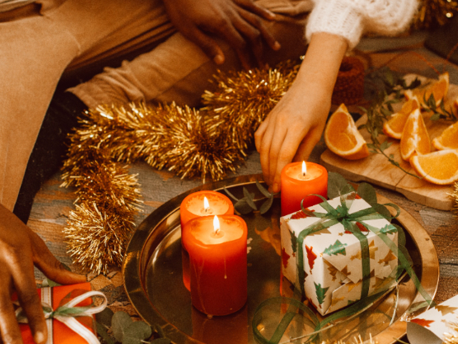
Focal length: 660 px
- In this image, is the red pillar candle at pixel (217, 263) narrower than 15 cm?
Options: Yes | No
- Yes
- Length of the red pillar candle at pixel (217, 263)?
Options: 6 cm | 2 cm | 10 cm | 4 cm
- 10 cm
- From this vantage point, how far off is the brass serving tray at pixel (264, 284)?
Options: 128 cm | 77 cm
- 77 cm
